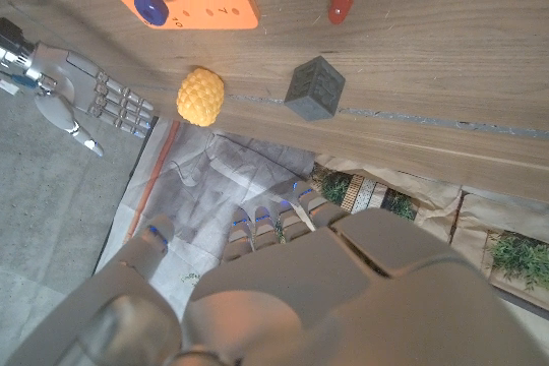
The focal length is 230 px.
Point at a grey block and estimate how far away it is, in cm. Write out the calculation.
Location: (317, 84)
Opposite edges: (292, 81), (340, 97)
Size in the image = sqrt((340 - 292)^2 + (97 - 81)^2) = 51 px
Real size: about 7.0 cm
Depth = focal length * real size / size in the image = 230 * 7.0 / 51 = 31.6 cm
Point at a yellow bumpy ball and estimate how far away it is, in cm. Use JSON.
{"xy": [199, 101], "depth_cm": 41.6}
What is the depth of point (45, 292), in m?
0.88
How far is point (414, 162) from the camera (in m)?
0.48
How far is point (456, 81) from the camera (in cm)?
25.2
